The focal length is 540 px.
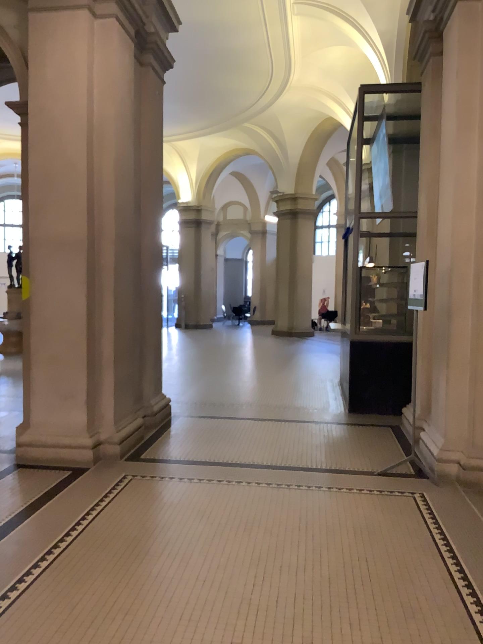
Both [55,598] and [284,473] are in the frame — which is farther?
[284,473]

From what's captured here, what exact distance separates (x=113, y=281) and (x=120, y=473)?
66.5 inches

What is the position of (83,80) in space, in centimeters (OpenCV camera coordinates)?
(-138, -205, 472)

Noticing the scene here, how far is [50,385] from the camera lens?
189 inches

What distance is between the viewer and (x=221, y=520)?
11.9 ft

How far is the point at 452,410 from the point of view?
14.7ft

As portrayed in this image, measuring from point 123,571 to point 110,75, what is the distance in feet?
13.2

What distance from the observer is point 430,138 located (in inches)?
189

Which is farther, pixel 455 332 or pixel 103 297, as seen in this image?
pixel 103 297

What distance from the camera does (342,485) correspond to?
429cm

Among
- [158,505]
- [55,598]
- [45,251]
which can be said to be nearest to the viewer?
[55,598]

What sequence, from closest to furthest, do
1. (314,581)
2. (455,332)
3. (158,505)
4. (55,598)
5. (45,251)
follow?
(55,598)
(314,581)
(158,505)
(455,332)
(45,251)

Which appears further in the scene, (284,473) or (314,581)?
(284,473)

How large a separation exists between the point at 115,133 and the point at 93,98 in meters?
0.34

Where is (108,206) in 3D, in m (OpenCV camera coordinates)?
(-1.19, -0.98, 4.88)

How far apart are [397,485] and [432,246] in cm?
206

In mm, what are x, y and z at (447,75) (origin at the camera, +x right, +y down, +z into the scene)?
(1734, -2003, 4520)

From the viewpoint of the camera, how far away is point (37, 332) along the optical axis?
4758 mm

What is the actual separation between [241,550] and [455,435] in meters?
2.22

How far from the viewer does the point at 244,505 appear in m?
3.88

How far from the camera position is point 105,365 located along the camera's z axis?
4934mm

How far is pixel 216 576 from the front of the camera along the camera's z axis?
2.93 metres

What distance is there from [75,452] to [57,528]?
1.30 m
